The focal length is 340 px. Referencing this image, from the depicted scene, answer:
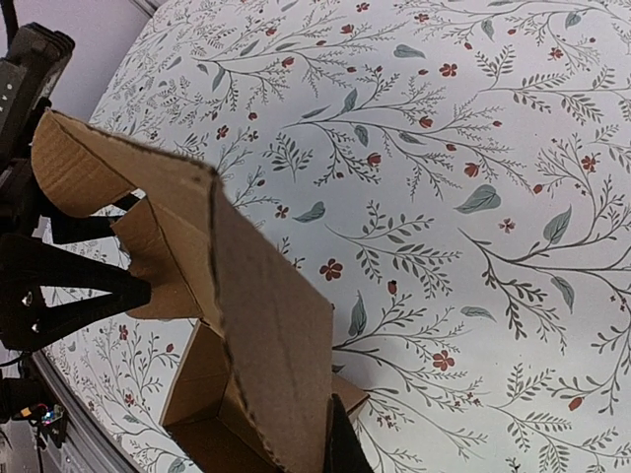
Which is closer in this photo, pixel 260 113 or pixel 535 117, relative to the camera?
pixel 535 117

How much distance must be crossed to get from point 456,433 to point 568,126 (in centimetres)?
24.1

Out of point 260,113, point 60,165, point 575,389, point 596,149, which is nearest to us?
point 60,165

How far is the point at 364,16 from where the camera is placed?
31.1 centimetres

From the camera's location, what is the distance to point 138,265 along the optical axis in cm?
14.9

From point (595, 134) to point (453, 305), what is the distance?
179mm

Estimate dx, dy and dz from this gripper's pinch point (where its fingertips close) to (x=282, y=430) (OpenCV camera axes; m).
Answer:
(-0.008, -0.016, -0.037)

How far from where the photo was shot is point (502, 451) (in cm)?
16.8

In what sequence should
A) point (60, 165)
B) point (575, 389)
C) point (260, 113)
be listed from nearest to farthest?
point (60, 165) < point (575, 389) < point (260, 113)

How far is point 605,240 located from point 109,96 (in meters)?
0.72

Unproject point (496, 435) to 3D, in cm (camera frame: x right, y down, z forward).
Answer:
(11.9, 13.3, 17.3)

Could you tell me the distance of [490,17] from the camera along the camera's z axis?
0.25m

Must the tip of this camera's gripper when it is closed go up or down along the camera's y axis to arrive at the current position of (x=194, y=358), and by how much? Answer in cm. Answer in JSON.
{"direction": "down", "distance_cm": 2.6}

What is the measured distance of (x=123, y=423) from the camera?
0.971ft

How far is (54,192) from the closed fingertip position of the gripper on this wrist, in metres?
0.12

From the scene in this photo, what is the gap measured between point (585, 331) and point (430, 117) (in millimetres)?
200

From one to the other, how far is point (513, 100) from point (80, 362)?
566 mm

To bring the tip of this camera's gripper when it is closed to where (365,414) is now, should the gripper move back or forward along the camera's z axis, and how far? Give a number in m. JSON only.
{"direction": "forward", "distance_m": 0.119}

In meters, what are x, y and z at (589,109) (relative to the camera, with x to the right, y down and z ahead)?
(0.221, -0.101, 0.198)

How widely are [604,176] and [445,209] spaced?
133mm

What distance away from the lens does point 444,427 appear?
7.45 inches

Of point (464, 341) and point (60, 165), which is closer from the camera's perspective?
point (60, 165)

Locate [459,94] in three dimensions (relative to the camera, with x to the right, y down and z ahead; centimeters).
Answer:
(11.9, -11.7, 24.7)

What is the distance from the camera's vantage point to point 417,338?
21.4 centimetres

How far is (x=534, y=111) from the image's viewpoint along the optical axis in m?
0.22

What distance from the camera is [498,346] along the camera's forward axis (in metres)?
0.19

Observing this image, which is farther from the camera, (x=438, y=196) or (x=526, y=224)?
(x=438, y=196)
